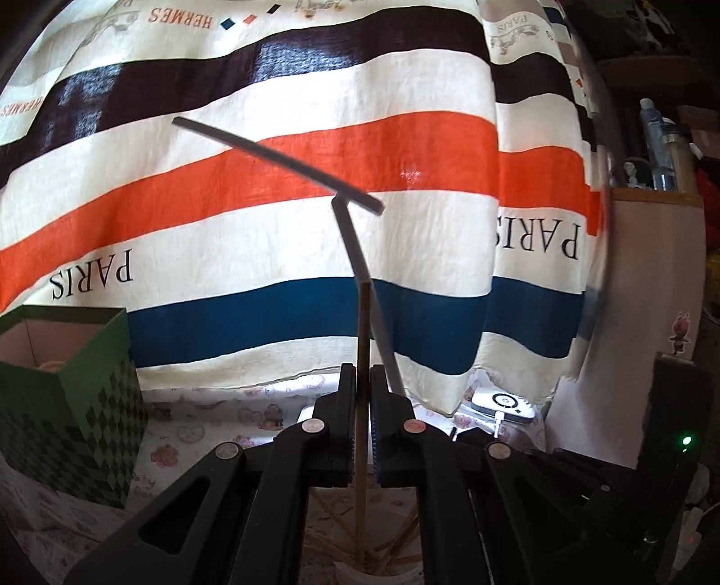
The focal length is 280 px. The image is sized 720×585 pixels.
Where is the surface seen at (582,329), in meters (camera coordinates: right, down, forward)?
(0.293, 0.038, 0.273)

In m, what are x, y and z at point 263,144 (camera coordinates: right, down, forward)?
(-0.086, -0.141, 0.212)

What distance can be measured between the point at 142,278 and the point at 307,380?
0.714ft

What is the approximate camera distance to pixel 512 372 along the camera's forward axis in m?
0.259

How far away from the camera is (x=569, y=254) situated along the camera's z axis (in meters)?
0.197

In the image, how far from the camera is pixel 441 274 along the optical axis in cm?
19.7

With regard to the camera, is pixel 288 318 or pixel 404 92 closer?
pixel 404 92

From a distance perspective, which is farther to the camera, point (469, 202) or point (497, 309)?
point (497, 309)

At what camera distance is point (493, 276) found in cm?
27.7

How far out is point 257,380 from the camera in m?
0.273

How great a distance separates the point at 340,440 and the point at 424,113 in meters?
0.212

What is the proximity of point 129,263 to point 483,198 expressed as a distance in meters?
0.333

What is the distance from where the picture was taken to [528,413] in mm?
306

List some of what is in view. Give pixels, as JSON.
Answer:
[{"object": "white cup", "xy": [377, 581]}]

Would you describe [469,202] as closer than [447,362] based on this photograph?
Yes

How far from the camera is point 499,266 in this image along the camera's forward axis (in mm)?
271

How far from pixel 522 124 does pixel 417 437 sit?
0.311 meters

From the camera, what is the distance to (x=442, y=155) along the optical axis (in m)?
0.174
